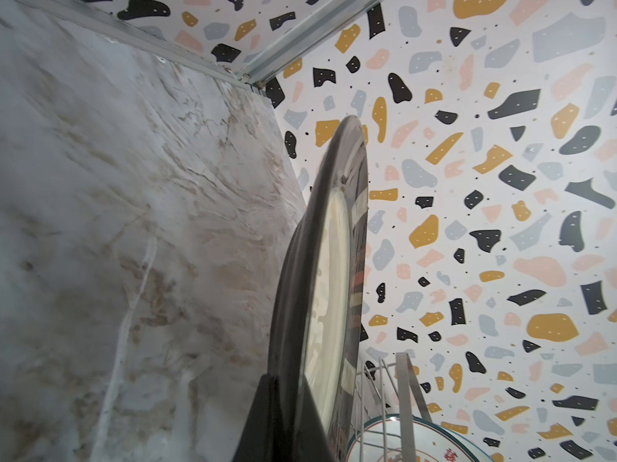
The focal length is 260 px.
Operator: What's the distance to the surface at 445,54 from the camera position?
Robot: 429 millimeters
Operator: What's the distance to the surface at 395,69 from the camera position?
Robot: 450 millimeters
Operator: What's the distance to the surface at 22,377 from the camera position?
Robot: 103 millimeters
Operator: What's the distance to the surface at 32,313 from the camera position?
Robot: 112 millimeters
Operator: What's the distance to the surface at 169,212 from the camera position?
Robot: 204 millimeters
Operator: What's the distance to the surface at 420,114 from the camera position?
Robot: 457 millimeters
